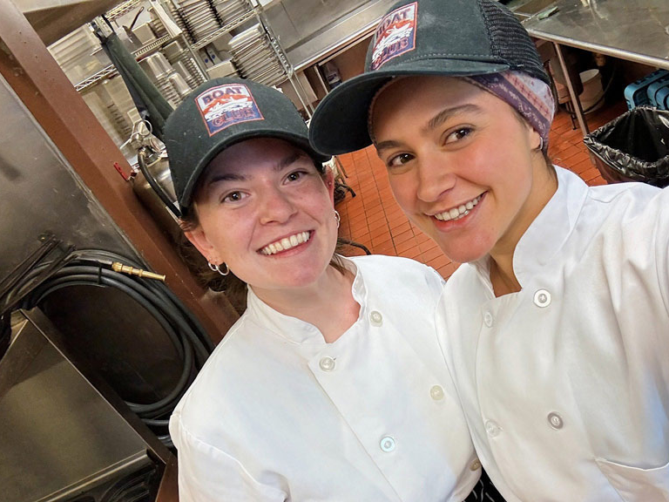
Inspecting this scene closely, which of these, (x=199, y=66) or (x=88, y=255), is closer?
(x=88, y=255)

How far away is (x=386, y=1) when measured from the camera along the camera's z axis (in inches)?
266

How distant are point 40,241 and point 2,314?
39cm

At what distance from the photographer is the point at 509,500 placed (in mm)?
1083

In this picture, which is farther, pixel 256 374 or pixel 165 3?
pixel 165 3

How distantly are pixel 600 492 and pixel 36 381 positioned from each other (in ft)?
7.17

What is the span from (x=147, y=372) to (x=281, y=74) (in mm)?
4605

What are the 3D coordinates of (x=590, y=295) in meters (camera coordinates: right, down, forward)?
(0.43, 0.08, 0.80)

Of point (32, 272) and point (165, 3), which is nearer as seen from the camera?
point (32, 272)

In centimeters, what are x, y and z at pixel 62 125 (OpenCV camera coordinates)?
(-107, -50, 199)

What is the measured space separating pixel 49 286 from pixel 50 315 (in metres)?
0.40

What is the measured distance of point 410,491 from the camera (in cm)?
113

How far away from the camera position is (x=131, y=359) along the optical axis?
2560 millimetres

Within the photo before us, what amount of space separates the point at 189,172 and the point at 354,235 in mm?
3371

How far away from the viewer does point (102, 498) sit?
2305 millimetres

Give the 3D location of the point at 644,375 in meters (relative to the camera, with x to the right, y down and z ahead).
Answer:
(0.49, 0.20, 0.74)

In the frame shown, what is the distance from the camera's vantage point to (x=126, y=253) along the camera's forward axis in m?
2.29

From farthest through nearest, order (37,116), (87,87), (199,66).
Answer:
(199,66), (87,87), (37,116)

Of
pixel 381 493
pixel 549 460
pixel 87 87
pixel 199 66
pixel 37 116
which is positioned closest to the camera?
pixel 549 460

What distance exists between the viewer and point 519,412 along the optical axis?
0.95m

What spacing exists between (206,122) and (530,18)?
4.23 meters

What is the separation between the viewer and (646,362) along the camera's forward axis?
740mm

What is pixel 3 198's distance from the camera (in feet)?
6.61
